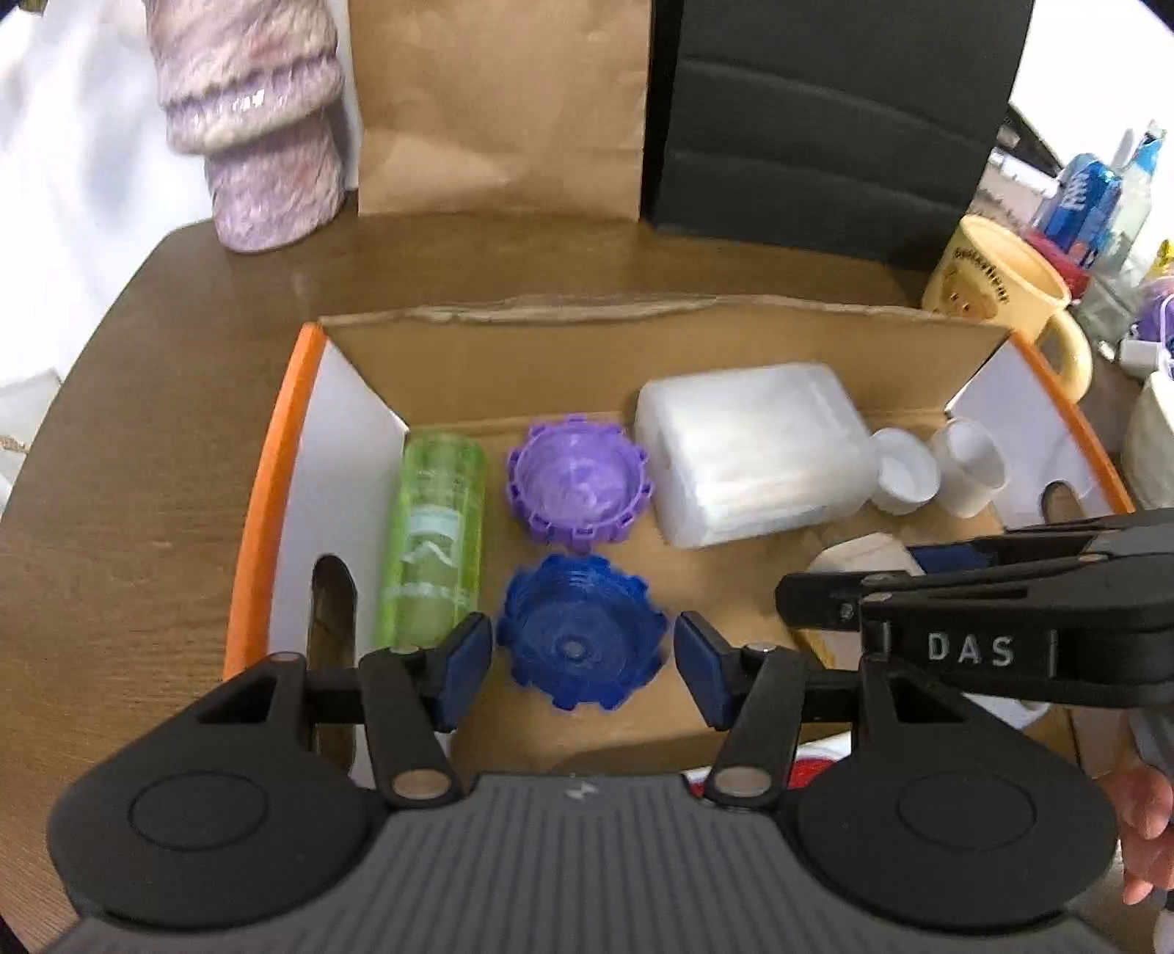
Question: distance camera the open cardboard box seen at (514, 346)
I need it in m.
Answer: Close to 0.199 meters.

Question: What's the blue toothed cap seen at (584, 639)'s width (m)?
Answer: roughly 0.051 meters

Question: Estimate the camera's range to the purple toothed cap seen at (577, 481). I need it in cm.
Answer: Close to 19.9 centimeters.

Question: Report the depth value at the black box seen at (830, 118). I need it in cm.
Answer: Looks like 26.9 centimeters.

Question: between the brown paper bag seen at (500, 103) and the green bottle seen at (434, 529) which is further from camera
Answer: The farther one is the brown paper bag.

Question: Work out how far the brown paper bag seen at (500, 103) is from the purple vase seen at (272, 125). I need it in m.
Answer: It's about 0.150 meters.

